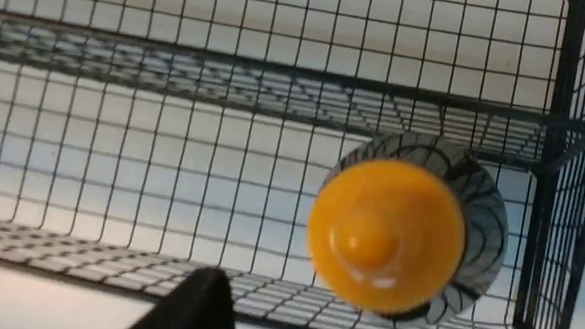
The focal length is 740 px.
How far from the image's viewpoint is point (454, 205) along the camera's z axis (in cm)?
13.8

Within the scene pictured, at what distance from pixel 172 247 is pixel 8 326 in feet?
0.284

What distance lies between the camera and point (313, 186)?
0.351 m

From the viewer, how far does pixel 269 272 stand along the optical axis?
35.4cm

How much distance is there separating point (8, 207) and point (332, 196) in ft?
0.910

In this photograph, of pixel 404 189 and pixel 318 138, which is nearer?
pixel 404 189

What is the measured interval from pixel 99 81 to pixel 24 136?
0.048m

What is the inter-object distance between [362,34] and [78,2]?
0.461 ft

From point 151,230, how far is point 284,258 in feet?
0.212

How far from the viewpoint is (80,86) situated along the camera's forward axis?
37.8 centimetres

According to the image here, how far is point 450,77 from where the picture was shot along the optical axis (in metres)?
0.339

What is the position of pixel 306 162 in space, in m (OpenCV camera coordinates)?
(0.007, -0.001, 0.352)

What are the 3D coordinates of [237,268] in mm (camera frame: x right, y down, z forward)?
(-25, 48, 357)

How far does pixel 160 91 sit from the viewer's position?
1.183 feet

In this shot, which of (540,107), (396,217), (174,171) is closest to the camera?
(396,217)

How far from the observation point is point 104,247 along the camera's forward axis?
0.354 meters

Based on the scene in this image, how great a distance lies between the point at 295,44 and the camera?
0.354m

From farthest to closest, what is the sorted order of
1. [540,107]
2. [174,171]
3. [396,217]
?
[174,171] → [540,107] → [396,217]

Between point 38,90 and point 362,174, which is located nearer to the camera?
point 362,174

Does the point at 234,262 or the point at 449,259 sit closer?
the point at 449,259

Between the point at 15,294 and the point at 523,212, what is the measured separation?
24.2cm

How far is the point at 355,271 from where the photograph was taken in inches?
5.45

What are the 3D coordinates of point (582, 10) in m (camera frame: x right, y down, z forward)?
(0.132, -0.071, 0.326)
